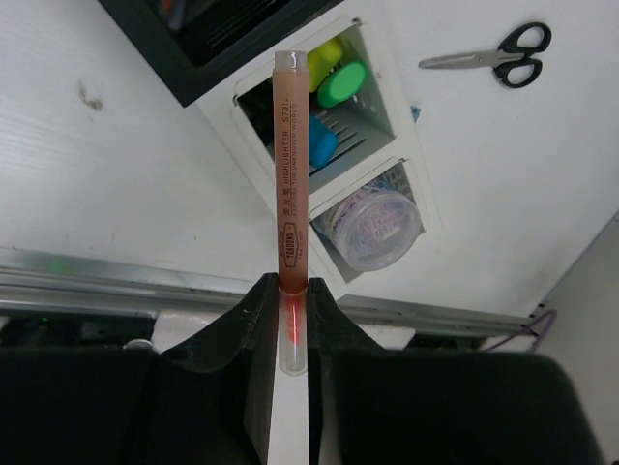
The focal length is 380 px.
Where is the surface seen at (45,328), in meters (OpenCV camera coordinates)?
(-0.239, 0.083, 0.343)

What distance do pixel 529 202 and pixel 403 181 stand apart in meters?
0.393

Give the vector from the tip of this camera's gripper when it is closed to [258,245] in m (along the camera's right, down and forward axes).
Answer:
(-0.045, -0.009, 0.255)

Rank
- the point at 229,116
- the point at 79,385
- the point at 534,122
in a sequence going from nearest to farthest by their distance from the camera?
the point at 79,385, the point at 229,116, the point at 534,122

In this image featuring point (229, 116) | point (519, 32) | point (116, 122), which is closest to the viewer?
point (229, 116)

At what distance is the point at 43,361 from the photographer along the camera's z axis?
33 mm

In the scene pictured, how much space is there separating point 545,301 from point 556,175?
0.375 meters

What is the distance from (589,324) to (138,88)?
915mm

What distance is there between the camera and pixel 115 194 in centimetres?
31.6

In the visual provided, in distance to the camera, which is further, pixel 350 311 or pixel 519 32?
pixel 350 311

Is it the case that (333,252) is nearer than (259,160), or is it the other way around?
(259,160)

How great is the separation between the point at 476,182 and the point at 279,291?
0.422 metres

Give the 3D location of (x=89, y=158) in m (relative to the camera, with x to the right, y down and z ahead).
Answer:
(-0.169, -0.063, 0.293)

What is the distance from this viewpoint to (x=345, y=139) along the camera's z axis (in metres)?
0.256

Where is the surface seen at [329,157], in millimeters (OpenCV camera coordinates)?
(15, -52, 241)

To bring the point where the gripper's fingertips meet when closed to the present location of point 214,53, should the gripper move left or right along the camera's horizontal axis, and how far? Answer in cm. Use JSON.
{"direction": "left", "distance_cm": 3.7}

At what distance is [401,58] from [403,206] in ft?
0.579

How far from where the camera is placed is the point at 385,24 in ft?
0.638

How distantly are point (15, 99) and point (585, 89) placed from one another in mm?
597

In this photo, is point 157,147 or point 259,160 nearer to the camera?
point 259,160

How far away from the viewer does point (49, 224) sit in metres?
0.309

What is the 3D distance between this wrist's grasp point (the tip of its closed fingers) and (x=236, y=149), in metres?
0.088

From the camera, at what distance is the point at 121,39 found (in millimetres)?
260

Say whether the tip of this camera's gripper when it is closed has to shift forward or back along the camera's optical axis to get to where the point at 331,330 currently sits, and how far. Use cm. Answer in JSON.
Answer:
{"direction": "back", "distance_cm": 6.1}

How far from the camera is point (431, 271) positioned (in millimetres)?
552

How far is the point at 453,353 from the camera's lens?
1.34 inches

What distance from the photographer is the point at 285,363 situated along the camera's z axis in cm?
16.1
